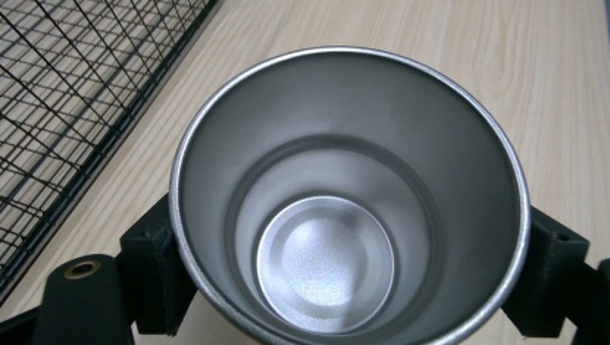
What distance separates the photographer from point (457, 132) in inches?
2.95

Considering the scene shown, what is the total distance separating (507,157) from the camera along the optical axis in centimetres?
6.4

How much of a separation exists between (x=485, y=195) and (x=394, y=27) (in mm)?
188

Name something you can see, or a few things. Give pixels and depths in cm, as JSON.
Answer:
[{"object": "steel cup", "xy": [347, 200], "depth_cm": 12.1}]

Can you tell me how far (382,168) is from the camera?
4.00 inches

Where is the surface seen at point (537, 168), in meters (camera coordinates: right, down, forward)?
(0.123, -0.002, 0.168)

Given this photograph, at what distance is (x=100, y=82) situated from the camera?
0.197 meters

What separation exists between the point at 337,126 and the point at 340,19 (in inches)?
6.40

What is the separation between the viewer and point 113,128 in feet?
0.564

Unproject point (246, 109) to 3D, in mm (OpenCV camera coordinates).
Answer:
(-15, -16, 79)

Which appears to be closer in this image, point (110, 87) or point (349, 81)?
point (349, 81)

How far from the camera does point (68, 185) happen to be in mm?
157

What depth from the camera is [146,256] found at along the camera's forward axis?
0.062 m

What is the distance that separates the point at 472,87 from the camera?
0.194 m

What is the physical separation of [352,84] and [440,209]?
0.041 meters

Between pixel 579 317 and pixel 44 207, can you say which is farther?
pixel 44 207

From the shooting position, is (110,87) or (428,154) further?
(110,87)

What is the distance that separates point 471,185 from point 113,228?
0.157m
